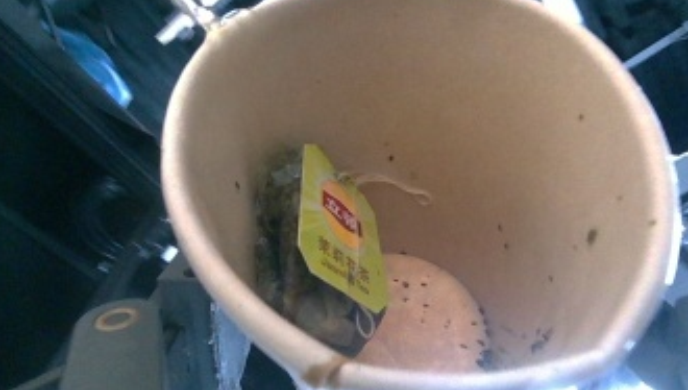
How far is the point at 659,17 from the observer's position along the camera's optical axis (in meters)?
2.40

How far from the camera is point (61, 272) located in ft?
3.35

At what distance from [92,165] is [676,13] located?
2.86 meters

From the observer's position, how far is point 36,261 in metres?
0.98

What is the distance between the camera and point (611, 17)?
2.39 metres

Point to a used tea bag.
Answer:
[330, 255]

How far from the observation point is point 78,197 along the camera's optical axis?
104.1 centimetres

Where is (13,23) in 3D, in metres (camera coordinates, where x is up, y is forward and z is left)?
(0.341, 0.898, 0.658)

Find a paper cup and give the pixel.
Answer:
[418, 201]

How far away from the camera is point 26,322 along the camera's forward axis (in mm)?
972

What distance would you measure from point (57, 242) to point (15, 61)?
390 millimetres

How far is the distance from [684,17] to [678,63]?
0.828ft

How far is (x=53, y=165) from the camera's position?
1.00m

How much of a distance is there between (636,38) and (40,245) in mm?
2878

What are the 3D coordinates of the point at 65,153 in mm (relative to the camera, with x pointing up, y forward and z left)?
(94, 1016, 625)

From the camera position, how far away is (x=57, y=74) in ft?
3.15
